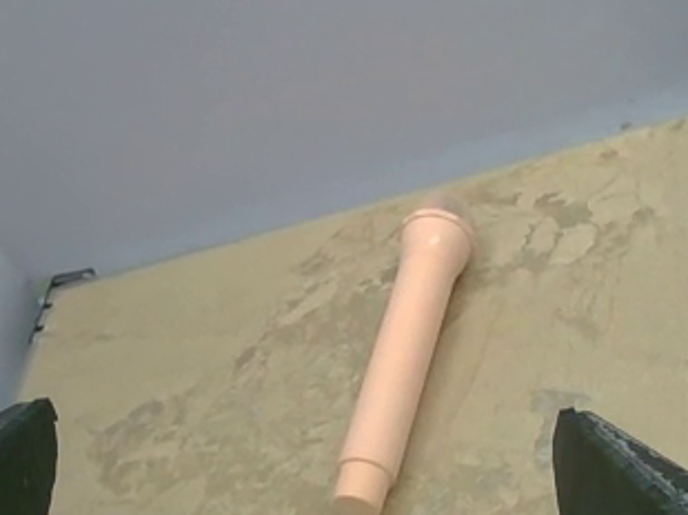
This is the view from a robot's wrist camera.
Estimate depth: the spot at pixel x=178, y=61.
25.3 inches
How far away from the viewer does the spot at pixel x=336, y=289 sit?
23.3 inches
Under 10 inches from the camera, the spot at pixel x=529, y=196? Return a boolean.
false
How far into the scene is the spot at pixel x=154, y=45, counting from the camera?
25.0 inches
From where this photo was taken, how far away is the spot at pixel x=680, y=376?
17.5 inches
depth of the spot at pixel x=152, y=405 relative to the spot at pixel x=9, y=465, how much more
16.8 inches
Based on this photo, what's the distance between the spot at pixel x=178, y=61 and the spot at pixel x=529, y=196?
10.8 inches
